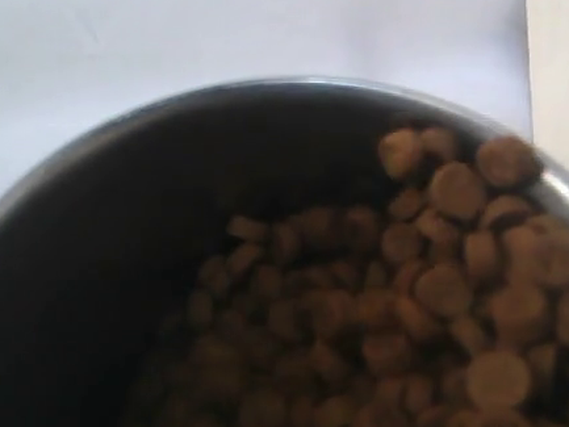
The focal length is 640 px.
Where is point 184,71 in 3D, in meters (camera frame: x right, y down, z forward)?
(-0.056, -0.079, 0.362)

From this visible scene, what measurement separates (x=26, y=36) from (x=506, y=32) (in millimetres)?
296

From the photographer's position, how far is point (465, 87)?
0.427 metres

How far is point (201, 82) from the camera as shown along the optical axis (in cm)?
36.7

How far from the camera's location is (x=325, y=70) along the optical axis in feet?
1.278

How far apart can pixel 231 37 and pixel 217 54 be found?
0.042ft

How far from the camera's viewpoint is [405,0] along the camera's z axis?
0.397 m

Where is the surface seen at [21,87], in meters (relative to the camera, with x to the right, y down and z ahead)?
(-0.137, -0.066, 0.344)

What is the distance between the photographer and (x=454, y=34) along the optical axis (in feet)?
1.361

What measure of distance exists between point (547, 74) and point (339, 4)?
14.7 centimetres

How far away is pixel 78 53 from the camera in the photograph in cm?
34.6

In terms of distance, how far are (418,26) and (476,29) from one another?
0.144ft

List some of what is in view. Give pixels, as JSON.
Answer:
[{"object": "steel mug", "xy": [7, 302]}]

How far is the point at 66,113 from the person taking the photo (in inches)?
13.85

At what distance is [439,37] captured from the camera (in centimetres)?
41.1
